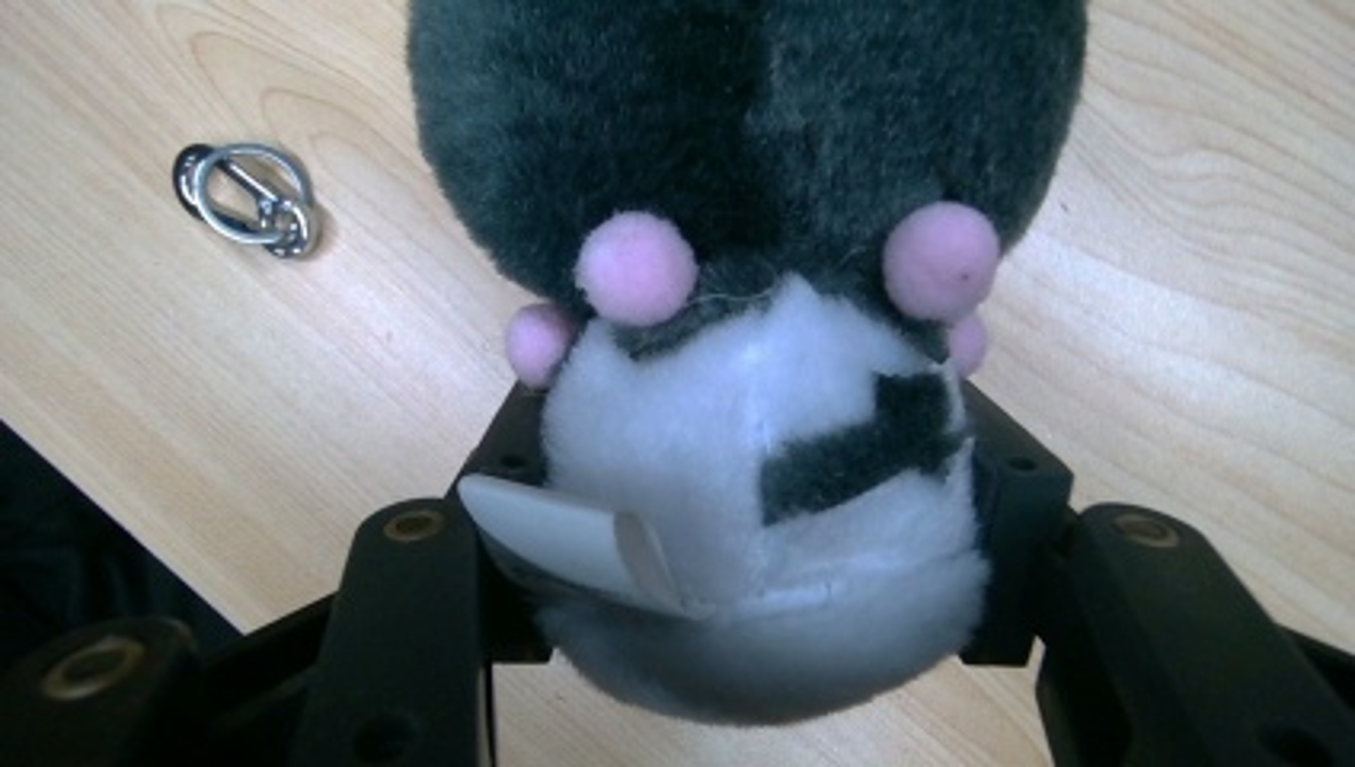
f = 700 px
Q: I'm curious how wide the silver metal clip is.
A: About 3.1 centimeters across.
Q: What's nearer the camera in this picture, the silver metal clip or the white tag?
A: The white tag is in front.
Q: Work out how long the silver metal clip is.
A: Around 4.7 centimeters, longest side.
Q: What distance is the soft plush toy from the camera at?
A: Depth: 6.5 centimeters.
